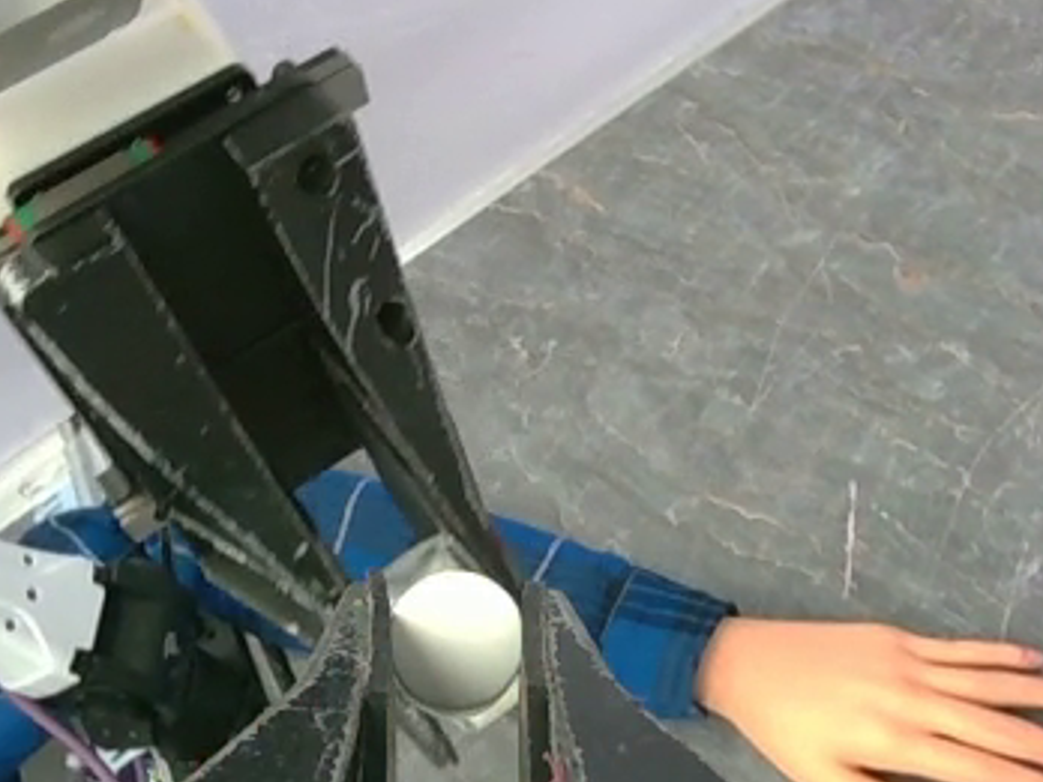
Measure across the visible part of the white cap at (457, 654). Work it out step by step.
Actual size ~ 1.6 cm
Edges: (457, 570), (457, 714)
Size in the image = 714 - 570 = 144 px
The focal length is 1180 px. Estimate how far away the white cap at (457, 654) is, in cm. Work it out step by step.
Depth = focal length * actual size / size in the image = 1180 * 1.6 / 144 = 13.1 cm
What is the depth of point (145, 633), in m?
0.604
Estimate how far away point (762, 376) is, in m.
0.692
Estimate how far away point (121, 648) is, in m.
0.593
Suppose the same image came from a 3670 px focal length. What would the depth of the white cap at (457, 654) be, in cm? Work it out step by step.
Depth = focal length * actual size / size in the image = 3670 * 1.6 / 144 = 40.8 cm
